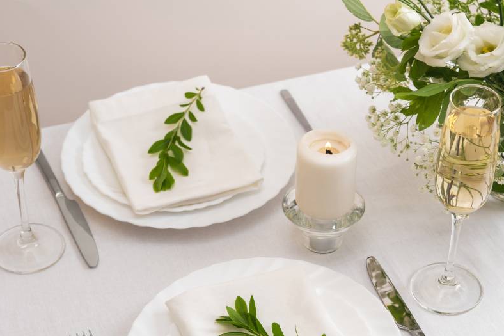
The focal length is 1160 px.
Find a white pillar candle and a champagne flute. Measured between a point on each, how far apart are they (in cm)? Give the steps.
White pillar candle: at (325, 175), depth: about 114.9 cm
Champagne flute: at (13, 150), depth: about 112.2 cm
Offset in the image plane: about 30.2 cm
Depth offset = 114.9 - 112.2 = 2.7 cm
Distance = sqrt(offset in the image plane^2 + depth offset^2) = sqrt(30.2^2 + 2.7^2) = 30.3 cm
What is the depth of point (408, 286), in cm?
117.5
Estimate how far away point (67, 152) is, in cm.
130.4
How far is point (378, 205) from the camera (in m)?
1.274
